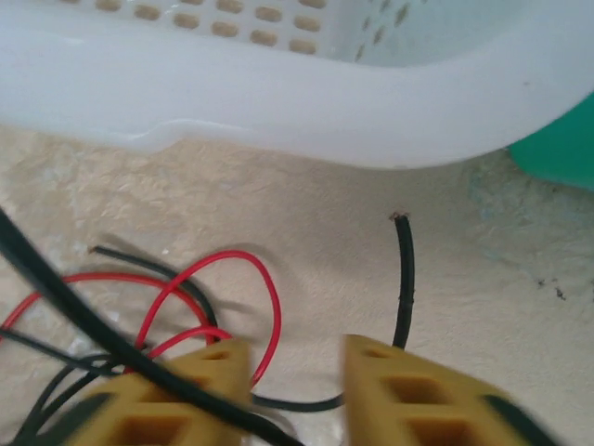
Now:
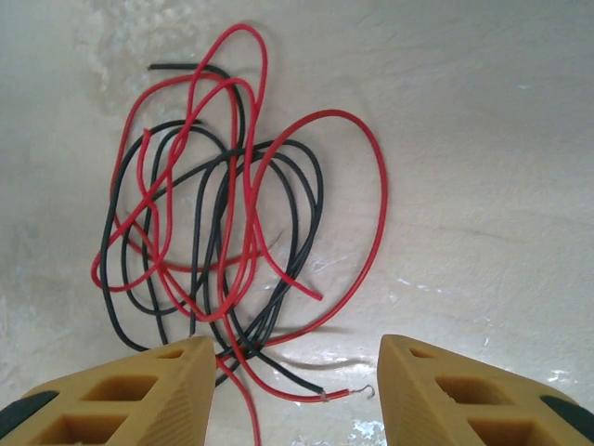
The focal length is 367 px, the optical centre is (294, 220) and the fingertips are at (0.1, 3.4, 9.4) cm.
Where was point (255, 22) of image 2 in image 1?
[262, 250]
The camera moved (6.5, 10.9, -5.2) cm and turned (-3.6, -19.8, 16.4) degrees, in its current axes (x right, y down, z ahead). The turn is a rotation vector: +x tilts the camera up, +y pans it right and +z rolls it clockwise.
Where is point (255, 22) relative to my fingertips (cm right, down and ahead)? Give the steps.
In image 1: (262, 250)
Lens distortion: small
Without the rotation = (262, 250) rotated by (3.6, 19.8, -16.4) degrees = (396, 217)
Shift in y = 217 − 22 = 195 px
Pixels from centre = 217 − 220 = -3 px
Depth = (focal length × move down − pixels from centre × move ahead) ÷ shift = (367 × 10.9 − (-3) × (-5.2)) ÷ 195 = (4000.3 − 15.6) ÷ 195 = 3984.7 ÷ 195 = 20.4 cm
Right of the camera = (x − centre x) × depth ÷ focal length = (255 − 294) × 20.4 ÷ 367 = -2.2 cm
Down from the camera = (y − centre y) × depth ÷ focal length = (22 − 220) × 20.4 ÷ 367 = -11.0 cm
From the fingertips = (right, down, depth) − fingertips = (-2.2, -11.0, 20.4) − (0.1, 3.4, 9.4) = (-2.3, -14.4, 11.0) cm
Between the fingers? no
